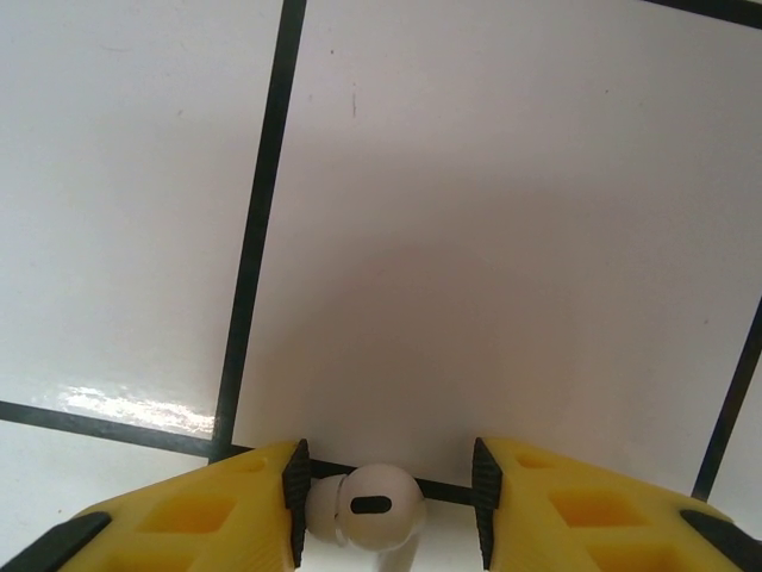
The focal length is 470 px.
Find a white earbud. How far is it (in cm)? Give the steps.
Pixel: (357, 508)
Edge pixels: (317, 484), (417, 534)
Apparent size = sqrt((417 - 317)^2 + (534 - 484)^2) = 112 px
Actual size ≈ 2.1 cm
Distance from the camera = focal length * actual size / apparent size = 470 * 2.1 / 112 = 8.8 cm
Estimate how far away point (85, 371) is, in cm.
9.1
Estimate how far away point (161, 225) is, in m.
0.09
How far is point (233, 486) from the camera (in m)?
0.07
